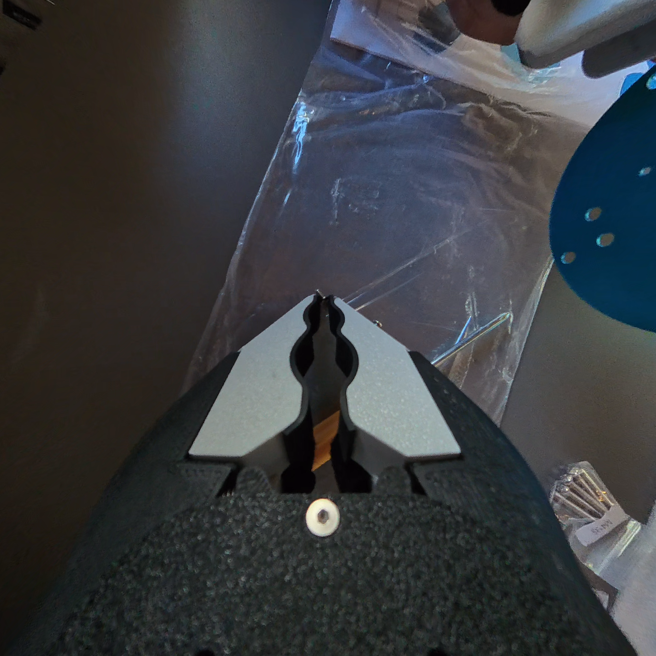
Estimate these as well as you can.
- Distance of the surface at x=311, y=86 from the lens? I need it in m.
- 0.158 meters
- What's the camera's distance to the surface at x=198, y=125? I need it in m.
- 0.151 meters
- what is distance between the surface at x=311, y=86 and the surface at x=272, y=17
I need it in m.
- 0.045 meters
